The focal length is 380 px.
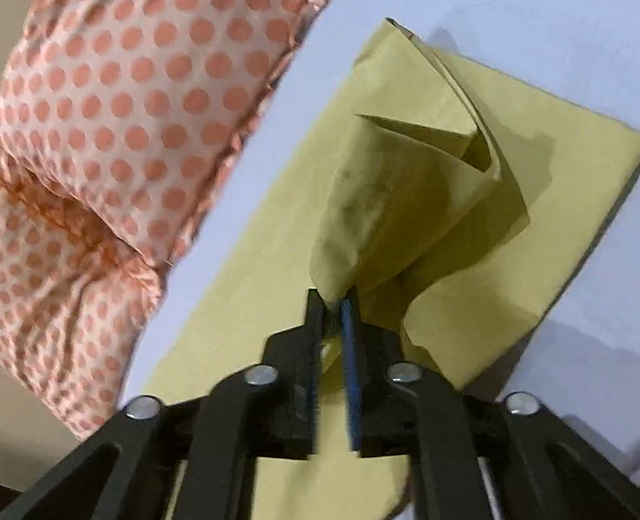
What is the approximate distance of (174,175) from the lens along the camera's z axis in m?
0.364

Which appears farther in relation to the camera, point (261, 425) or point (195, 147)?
point (195, 147)

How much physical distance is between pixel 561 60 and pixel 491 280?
8.4cm

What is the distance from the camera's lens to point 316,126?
0.225 metres

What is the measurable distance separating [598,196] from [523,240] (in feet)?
0.088

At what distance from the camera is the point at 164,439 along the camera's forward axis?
68mm

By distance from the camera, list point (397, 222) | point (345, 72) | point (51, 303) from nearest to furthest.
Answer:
point (397, 222) → point (345, 72) → point (51, 303)

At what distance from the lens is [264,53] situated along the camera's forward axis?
326 mm

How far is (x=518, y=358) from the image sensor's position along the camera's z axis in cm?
9.7

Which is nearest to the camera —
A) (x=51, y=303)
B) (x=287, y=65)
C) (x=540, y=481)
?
(x=540, y=481)

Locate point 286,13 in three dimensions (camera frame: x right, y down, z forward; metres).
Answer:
(-0.035, -0.245, 0.323)

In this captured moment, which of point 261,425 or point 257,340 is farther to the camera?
point 257,340

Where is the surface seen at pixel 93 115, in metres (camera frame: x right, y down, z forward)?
(-0.239, -0.141, 0.324)

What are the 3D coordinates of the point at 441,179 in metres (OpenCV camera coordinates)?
(0.035, -0.022, 0.103)

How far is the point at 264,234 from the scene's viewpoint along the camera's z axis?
24.3 cm

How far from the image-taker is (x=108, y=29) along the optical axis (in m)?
0.298

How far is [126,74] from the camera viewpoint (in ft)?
1.014

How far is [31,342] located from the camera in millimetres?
525

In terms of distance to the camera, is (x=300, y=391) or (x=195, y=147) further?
(x=195, y=147)

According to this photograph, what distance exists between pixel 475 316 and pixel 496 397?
0.026m

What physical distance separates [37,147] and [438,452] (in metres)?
0.484

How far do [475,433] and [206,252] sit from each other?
1.030ft
